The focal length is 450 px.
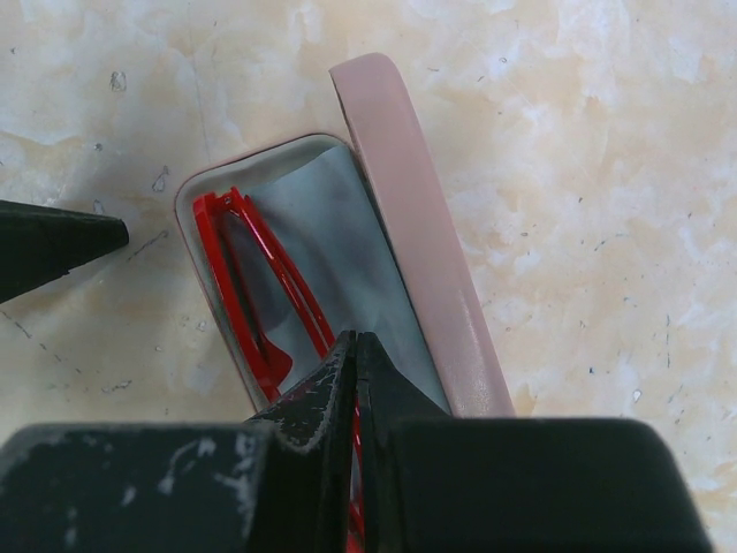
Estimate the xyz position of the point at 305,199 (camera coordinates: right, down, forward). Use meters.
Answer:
(-0.023, -0.029, 0.165)

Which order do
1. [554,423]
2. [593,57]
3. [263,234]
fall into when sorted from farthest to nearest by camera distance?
[593,57] > [263,234] > [554,423]

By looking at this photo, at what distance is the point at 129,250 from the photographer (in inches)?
6.74

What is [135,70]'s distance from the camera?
16.5cm

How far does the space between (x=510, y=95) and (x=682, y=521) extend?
0.183m

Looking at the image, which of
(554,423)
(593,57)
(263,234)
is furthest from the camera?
(593,57)

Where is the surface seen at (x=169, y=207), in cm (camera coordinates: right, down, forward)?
(-7.6, -2.8, 17.1)

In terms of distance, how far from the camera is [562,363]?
19.8 cm

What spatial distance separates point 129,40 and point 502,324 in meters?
0.182

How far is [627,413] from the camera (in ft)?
0.670

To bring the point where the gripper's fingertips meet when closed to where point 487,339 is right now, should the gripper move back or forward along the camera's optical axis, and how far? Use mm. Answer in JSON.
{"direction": "back", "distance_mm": 45}

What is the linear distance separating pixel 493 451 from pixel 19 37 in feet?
0.687

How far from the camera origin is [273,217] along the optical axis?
0.168m

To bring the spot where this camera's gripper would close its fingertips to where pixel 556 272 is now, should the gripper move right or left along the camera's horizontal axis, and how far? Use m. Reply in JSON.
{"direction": "right", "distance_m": 0.085}

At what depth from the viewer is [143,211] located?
0.559 ft

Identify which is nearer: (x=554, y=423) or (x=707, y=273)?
(x=554, y=423)

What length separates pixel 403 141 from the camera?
0.097 meters

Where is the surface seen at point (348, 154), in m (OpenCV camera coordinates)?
(-0.007, -0.043, 0.157)

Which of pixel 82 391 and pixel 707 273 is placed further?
pixel 707 273

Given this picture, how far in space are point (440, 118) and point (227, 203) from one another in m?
0.090

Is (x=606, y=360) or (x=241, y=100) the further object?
(x=606, y=360)

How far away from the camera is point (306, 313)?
0.547 feet

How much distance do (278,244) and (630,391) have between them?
169mm

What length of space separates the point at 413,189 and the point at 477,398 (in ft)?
0.163

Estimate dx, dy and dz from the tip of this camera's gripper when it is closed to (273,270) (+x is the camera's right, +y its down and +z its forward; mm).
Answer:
(-31, -24, 15)

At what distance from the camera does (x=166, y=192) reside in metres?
0.171

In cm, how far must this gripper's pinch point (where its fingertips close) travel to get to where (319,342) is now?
2.5
